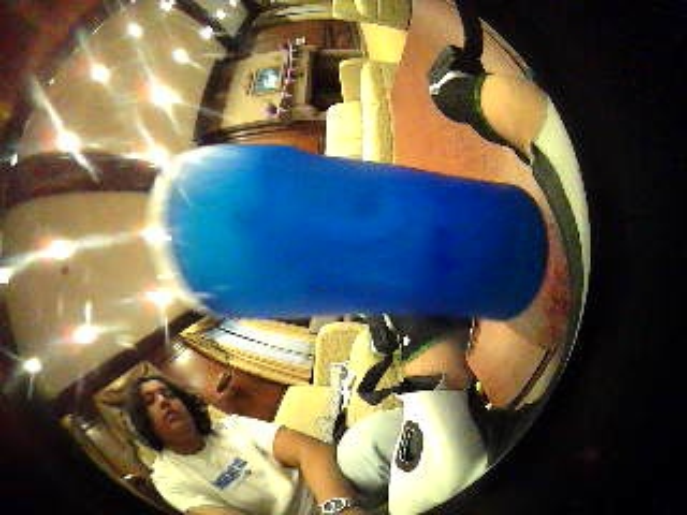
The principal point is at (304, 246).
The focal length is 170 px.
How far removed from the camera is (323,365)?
92.0 centimetres

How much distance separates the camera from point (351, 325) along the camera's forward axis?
86.5 centimetres

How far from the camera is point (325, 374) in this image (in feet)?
3.008

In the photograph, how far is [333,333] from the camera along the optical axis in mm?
881
